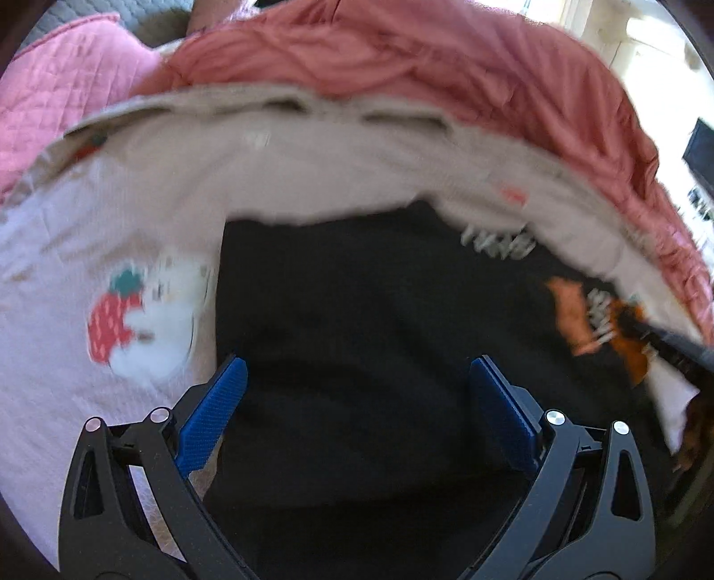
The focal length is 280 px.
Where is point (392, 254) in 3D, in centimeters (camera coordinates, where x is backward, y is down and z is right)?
(-16.7, -1.9, 2.2)

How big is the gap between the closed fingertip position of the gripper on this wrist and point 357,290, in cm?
3.4

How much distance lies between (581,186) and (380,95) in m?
0.41

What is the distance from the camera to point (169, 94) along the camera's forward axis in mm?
235

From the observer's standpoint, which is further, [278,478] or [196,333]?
[196,333]

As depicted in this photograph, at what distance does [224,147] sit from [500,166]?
385 mm

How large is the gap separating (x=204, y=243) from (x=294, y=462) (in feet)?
0.48

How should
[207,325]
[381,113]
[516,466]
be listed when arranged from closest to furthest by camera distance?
[516,466] < [207,325] < [381,113]

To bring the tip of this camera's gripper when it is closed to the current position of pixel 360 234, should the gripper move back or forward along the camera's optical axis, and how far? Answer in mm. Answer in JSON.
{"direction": "forward", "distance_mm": 43}

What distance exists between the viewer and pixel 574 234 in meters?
0.29

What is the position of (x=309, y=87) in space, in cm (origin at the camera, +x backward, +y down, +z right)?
(-32.8, -29.3, -7.0)

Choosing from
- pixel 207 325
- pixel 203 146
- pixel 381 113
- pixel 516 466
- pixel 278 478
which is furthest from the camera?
pixel 381 113

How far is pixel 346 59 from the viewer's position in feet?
1.07

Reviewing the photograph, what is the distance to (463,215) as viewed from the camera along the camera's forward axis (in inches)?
9.52

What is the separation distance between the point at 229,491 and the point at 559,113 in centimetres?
71.0

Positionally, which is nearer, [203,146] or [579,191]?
[203,146]

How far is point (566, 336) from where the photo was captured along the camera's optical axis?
153 mm

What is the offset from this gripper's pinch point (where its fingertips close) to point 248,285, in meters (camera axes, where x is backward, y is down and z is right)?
(-0.004, -0.034, -0.055)

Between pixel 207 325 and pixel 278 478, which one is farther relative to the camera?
pixel 207 325

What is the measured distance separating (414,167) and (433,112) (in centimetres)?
16.2

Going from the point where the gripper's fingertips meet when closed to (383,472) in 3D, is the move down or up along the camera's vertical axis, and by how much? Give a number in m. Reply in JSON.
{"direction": "down", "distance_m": 0.040}

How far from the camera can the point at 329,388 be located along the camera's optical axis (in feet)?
0.36

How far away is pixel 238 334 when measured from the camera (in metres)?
0.12

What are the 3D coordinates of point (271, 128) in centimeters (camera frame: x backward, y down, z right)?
(-28.2, -18.8, -10.2)

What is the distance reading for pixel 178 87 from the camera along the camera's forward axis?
14.46 inches

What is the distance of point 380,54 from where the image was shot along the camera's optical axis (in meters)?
0.34

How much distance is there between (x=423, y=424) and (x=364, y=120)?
15.27 inches
